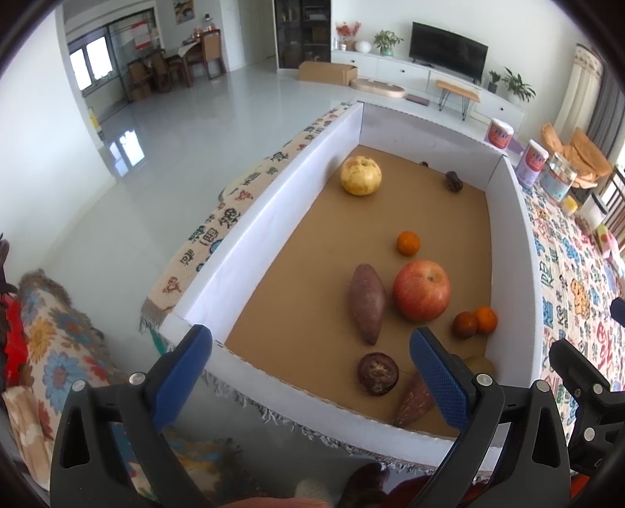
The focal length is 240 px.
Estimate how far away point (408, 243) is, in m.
0.285
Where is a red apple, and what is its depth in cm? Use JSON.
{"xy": [422, 290], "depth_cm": 21.6}
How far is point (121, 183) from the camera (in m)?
1.367
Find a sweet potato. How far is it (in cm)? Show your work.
Location: (367, 297)
Edge pixels: (367, 264), (367, 343)
Apparent size = 343 − 264 = 79 px
Real size ≈ 8.4 cm
Distance = focal length × real size ÷ apparent size = 240 × 8.4 ÷ 79 = 25.5 cm
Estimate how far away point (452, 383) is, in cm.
6.4
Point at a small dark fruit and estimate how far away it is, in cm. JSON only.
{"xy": [378, 371], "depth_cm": 20.2}
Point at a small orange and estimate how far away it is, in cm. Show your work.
Location: (409, 242)
Edge pixels: (397, 236), (418, 250)
Apparent size = √((418 − 397)² + (250 − 236)²) = 25 px
Real size ≈ 3.2 cm
Distance = focal length × real size ÷ apparent size = 240 × 3.2 ÷ 25 = 30.7 cm
